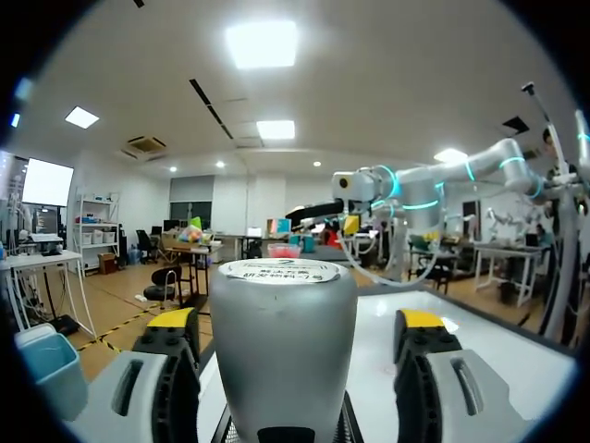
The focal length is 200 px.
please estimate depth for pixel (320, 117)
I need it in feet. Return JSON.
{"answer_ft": 8.7}
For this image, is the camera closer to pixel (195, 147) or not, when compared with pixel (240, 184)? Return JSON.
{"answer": true}
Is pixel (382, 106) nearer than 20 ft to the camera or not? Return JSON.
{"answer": true}
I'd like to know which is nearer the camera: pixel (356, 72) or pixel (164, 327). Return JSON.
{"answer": "pixel (164, 327)"}
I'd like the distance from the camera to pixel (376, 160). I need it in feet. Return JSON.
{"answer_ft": 13.4}
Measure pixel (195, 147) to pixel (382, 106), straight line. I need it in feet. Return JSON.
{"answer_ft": 11.4}
